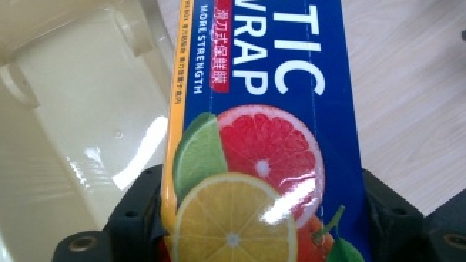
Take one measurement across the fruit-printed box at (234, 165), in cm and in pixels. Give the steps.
Real span ≈ 5.3 cm
Edges: (166, 165), (359, 165)
Span in the image = 359 - 166 = 193 px
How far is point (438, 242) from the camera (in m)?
0.067
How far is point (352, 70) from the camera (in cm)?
39.1
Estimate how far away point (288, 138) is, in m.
0.085
